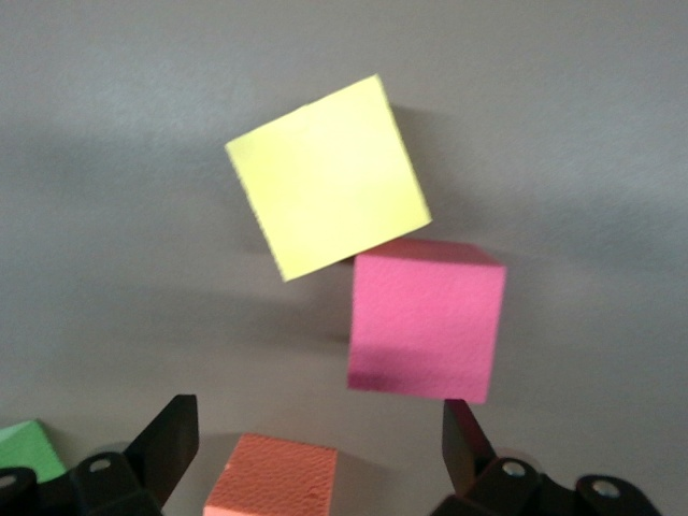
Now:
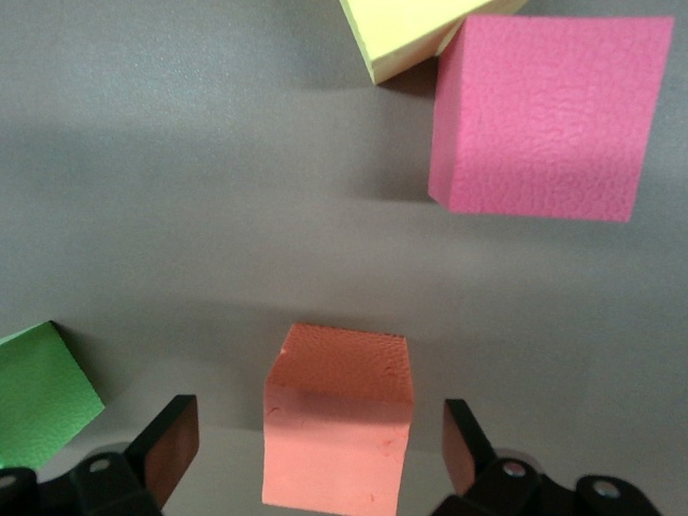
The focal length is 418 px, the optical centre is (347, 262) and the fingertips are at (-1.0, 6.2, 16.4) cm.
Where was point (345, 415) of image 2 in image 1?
out of view
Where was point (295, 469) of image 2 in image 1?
out of view
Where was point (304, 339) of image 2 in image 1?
[249, 453]
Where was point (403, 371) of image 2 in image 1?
[325, 490]
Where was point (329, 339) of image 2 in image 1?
[270, 452]
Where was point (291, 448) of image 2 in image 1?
out of view
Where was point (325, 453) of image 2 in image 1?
out of view
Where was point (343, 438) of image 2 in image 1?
out of view
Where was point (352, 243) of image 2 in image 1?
[289, 376]
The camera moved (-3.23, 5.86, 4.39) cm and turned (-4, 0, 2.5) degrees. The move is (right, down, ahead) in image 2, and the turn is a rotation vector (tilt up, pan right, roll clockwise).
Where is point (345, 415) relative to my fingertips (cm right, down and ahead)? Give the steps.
Same point in image 1: out of view, so can't triangulate
Depth ≈ 16.5 cm
Right of the camera = (x − centre x) × depth ÷ focal length = (345 − 347) × 16.5 ÷ 418 = -0.1 cm
Down from the camera = (y − centre y) × depth ÷ focal length = (415 − 262) × 16.5 ÷ 418 = 6.0 cm
Offset = (right, down, depth) − fingertips = (-0.1, 6.0, 16.5) − (-1.0, 6.2, 16.4) = (0.9, -0.2, 0.1) cm
Would the fingertips close on that exact spot? yes
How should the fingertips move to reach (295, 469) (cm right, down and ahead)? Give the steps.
Same point in image 1: out of view, so can't triangulate
Depth ≈ 17.4 cm
Right of the camera = (x − centre x) × depth ÷ focal length = (295 − 347) × 17.4 ÷ 418 = -2.2 cm
Down from the camera = (y − centre y) × depth ÷ focal length = (469 − 262) × 17.4 ÷ 418 = 8.6 cm
Offset = (right, down, depth) − fingertips = (-2.2, 8.6, 17.4) − (-1.0, 6.2, 16.4) = (-1.2, 2.4, 1.0) cm
Would the fingertips close on that exact spot? no
